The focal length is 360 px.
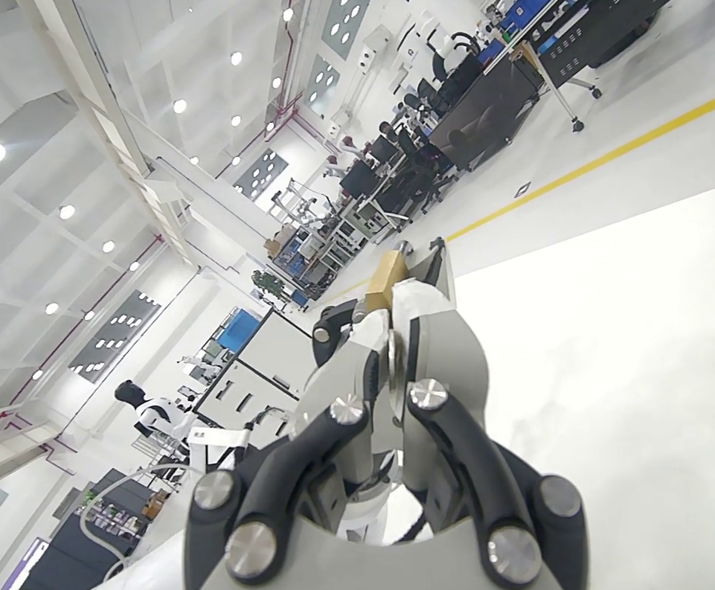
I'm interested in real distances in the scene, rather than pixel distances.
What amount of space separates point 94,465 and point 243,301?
4.017 m

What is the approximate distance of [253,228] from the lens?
634.4cm

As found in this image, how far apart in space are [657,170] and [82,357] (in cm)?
824.7

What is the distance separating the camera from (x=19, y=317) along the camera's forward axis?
17.384 ft

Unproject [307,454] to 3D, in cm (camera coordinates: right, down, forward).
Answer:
(-1.3, 4.0, 8.9)

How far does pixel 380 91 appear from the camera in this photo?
6.300 m

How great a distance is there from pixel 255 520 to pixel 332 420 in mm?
31

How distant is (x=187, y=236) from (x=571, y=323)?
24.409 ft

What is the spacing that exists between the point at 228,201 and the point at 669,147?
583.4 cm

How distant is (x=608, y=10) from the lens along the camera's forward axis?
6.757 feet

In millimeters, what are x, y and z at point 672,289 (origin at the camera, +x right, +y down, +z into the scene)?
(277, -6, 297)

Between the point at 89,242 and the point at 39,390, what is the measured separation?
3.001 m

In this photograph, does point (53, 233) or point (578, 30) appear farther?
point (53, 233)

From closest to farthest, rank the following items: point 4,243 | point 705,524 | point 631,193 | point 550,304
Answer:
point 705,524, point 550,304, point 631,193, point 4,243

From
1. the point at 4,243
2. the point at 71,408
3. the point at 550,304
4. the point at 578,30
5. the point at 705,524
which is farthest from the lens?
the point at 71,408

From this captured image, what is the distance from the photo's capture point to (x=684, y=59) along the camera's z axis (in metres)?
1.928

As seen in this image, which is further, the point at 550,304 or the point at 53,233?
the point at 53,233

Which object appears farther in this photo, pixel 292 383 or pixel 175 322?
pixel 175 322

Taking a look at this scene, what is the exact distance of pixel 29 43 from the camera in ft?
10.551

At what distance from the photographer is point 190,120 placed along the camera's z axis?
5929 mm

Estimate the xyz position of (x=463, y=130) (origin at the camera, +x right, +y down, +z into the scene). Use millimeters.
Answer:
(1200, -1885, 4035)

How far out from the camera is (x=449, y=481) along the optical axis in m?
0.090

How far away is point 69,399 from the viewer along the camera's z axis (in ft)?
20.902
